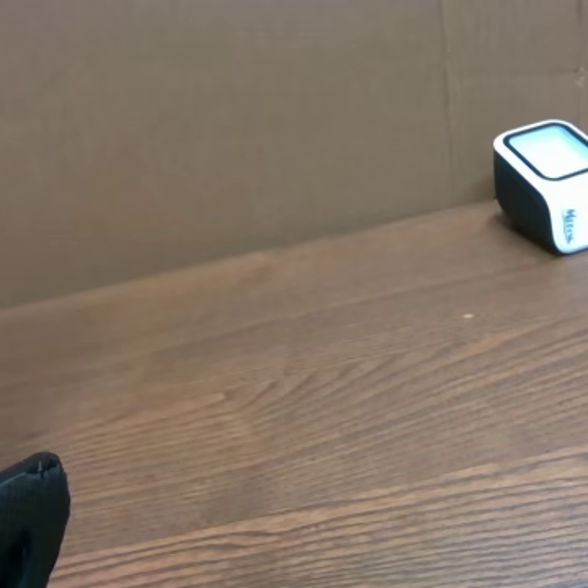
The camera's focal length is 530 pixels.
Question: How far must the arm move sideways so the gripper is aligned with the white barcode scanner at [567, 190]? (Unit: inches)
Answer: 7.7 in right

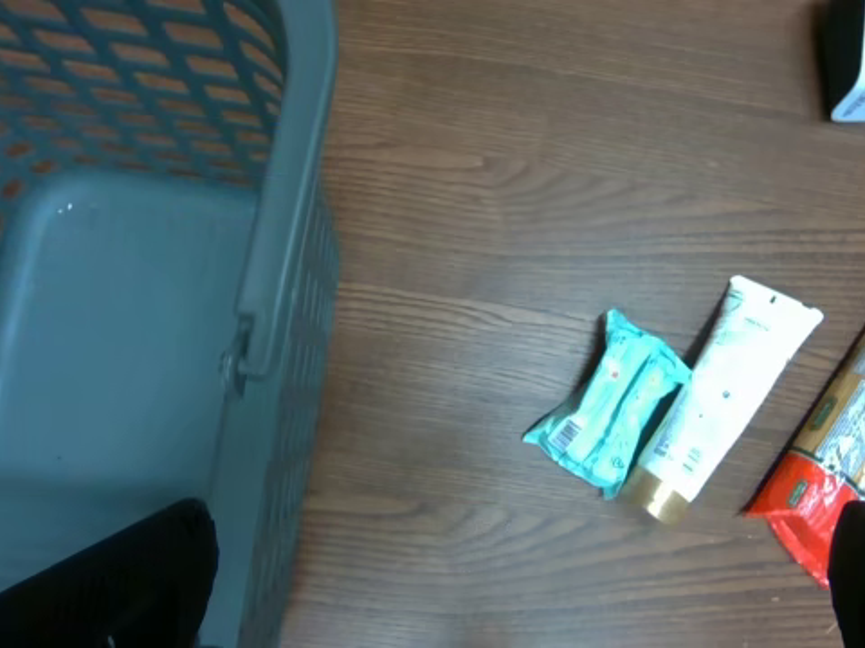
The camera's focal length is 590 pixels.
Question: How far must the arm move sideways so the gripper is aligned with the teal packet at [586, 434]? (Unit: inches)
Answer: 2.1 in right

